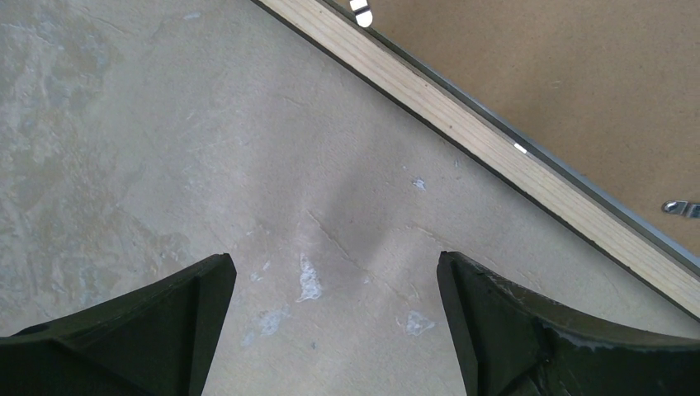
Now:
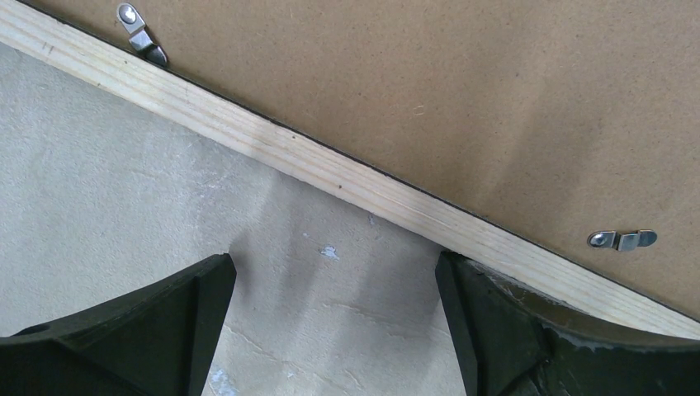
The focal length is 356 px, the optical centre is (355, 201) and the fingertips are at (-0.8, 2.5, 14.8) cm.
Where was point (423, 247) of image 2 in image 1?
[490, 191]
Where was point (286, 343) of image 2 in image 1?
[369, 254]
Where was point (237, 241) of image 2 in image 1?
[351, 164]
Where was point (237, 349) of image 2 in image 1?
[329, 253]
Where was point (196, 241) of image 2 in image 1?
[319, 159]
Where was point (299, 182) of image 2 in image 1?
[416, 121]
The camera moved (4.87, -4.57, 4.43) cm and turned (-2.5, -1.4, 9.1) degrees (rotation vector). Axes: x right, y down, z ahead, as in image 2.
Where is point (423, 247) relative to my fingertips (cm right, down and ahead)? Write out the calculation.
In image 1: (490, 191)
Lens distortion: small
Corrected for the turn = (490, 191) rotated by (2.5, 1.4, -9.1) degrees = (496, 153)
Parallax in y = 153 − 247 = -94 px
Pixels from centre = 153 − 201 = -48 px
Depth = (focal length × move down − pixels from centre × move ahead) / parallax = (356 × (-4.57) − (-48) × 4.43) / (-94) = (-1626.92 − (-212.64)) / (-94) = -1414.28 / (-94) = 15.0 cm
Right of the camera = (x − centre x) × depth / focal length = (423 − 355) × 15.0 / 356 = 2.9 cm
Down from the camera = (y − centre y) × depth / focal length = (247 − 201) × 15.0 / 356 = 1.9 cm
From the fingertips = (right, down, depth) − fingertips = (2.9, 1.9, 15.0) − (-0.8, 2.5, 14.8) = (3.7, -0.6, 0.2) cm
Would the fingertips close on that exact spot? maybe
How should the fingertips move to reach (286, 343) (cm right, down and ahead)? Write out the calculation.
In image 1: (369, 254)
Lens distortion: small
Corrected for the turn = (369, 254) rotated by (2.5, 1.4, -9.1) degrees = (385, 235)
Parallax in y = 235 − 343 = -108 px
Pixels from centre = 235 − 201 = 34 px
Depth = (focal length × move down − pixels from centre × move ahead) / parallax = (356 × (-4.57) − 34 × 4.43) / (-108) = (-1626.92 − 150.62) / (-108) = -1777.54 / (-108) = 16.5 cm
Right of the camera = (x − centre x) × depth / focal length = (286 − 355) × 16.5 / 356 = -3.2 cm
Down from the camera = (y − centre y) × depth / focal length = (343 − 201) × 16.5 / 356 = 6.6 cm
From the fingertips = (right, down, depth) − fingertips = (-3.2, 6.6, 16.5) − (-0.8, 2.5, 14.8) = (-2.4, 4.1, 1.7) cm
Would the fingertips close on that exact spot? no
